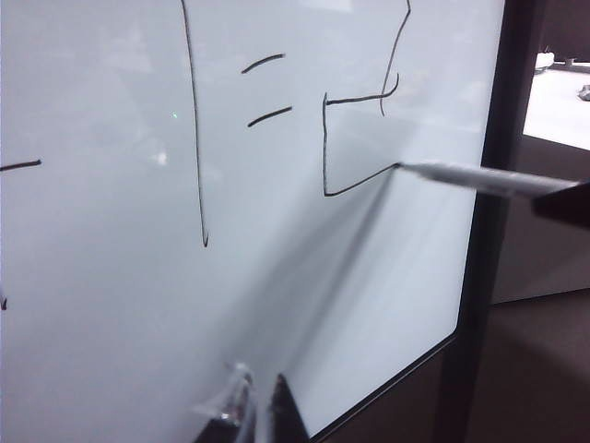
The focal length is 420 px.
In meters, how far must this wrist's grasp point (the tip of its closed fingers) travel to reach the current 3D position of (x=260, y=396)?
0.242

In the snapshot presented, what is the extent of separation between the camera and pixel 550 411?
113.7 centimetres

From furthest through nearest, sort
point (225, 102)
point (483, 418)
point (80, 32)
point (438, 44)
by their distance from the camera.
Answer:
point (483, 418), point (438, 44), point (225, 102), point (80, 32)

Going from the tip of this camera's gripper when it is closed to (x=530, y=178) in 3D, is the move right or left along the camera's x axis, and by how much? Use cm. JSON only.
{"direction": "right", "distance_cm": 14.8}

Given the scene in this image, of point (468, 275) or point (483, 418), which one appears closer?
point (468, 275)

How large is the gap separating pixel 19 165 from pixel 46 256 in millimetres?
42

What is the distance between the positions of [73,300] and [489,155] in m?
0.352

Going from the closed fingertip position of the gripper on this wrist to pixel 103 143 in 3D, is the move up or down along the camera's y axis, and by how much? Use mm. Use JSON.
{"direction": "up", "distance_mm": 73}

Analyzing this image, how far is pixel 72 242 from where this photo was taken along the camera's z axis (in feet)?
0.636

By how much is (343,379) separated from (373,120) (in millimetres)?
234

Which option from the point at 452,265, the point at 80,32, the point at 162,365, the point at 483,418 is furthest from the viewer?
the point at 483,418

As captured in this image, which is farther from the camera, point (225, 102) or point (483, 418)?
point (483, 418)

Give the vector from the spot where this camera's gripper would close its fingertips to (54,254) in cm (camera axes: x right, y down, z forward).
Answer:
(-10.3, -2.4, 9.6)

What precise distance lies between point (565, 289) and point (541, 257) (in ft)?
0.700

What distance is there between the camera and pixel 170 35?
0.188 meters

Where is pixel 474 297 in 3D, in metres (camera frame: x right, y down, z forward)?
(0.191, 0.084, 0.469)

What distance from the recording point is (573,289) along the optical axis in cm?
152.0

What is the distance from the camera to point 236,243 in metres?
0.252

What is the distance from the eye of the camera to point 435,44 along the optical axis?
0.972 ft

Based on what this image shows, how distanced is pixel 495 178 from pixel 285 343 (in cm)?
18.6

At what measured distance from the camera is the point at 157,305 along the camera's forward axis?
0.233 metres

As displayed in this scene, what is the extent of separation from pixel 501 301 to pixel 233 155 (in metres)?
1.512

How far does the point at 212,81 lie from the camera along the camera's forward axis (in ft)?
0.680

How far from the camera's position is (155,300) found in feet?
0.759

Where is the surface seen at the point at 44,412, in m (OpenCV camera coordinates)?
(-0.132, 0.097, 0.215)

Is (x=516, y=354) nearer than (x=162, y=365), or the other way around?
(x=162, y=365)

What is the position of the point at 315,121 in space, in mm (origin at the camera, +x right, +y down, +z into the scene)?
(8, -62, 256)
